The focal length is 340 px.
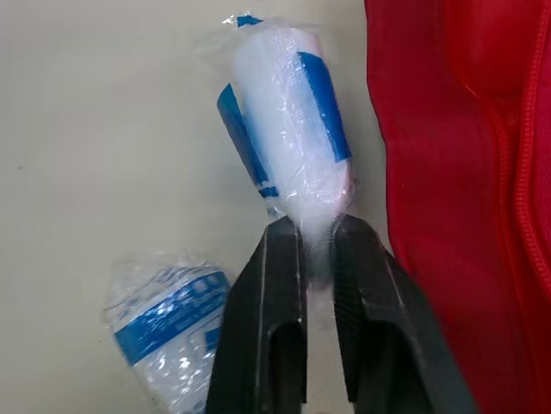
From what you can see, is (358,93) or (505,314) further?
(358,93)

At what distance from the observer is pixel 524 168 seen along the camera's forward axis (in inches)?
3.56

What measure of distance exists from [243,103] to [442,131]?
0.065 m

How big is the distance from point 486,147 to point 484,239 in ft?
0.091

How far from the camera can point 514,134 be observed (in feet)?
0.317

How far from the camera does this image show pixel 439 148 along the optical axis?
0.107 meters

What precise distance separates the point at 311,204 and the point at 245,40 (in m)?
0.054

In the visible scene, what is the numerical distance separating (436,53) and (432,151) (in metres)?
0.039

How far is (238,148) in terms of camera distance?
0.345 ft

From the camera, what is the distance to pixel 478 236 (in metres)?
0.097

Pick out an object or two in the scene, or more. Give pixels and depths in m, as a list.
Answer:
- wrapped roll [297, 121]: 0.092 m
- pouch [456, 172]: 0.103 m

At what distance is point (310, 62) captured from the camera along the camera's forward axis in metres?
0.096

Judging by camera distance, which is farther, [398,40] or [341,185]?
[398,40]

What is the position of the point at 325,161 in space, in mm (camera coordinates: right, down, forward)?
(13, -12, 90)

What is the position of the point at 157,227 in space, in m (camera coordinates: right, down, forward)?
(-0.041, 0.007, 0.117)

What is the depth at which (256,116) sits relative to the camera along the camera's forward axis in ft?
0.312

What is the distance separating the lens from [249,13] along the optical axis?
13.0 centimetres
